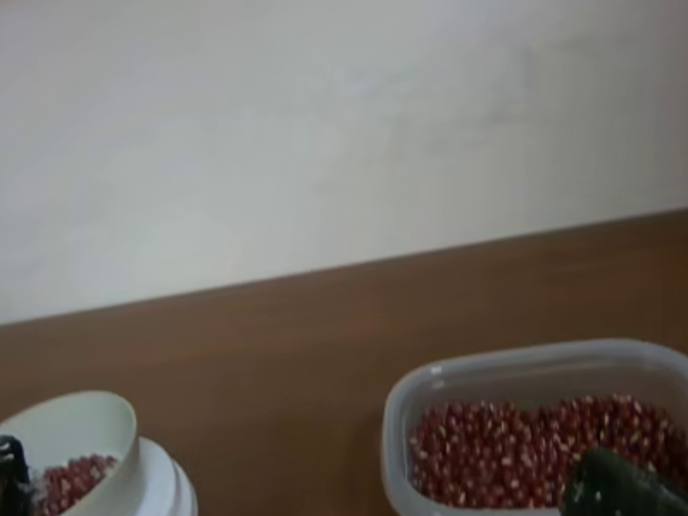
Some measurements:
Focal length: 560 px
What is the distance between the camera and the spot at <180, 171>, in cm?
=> 61.9 cm
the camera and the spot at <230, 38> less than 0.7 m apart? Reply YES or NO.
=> YES
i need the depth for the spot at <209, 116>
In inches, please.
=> 23.3 in
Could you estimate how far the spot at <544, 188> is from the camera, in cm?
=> 61.1 cm
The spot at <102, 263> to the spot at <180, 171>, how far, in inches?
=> 6.4 in
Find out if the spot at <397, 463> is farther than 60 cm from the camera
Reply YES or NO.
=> NO
